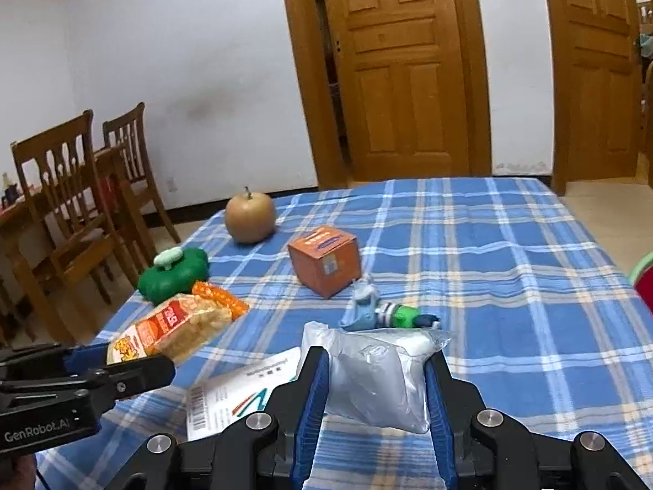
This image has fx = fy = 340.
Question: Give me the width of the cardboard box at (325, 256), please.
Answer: Roughly 6.2 centimetres

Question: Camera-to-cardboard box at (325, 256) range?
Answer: Roughly 27.9 centimetres

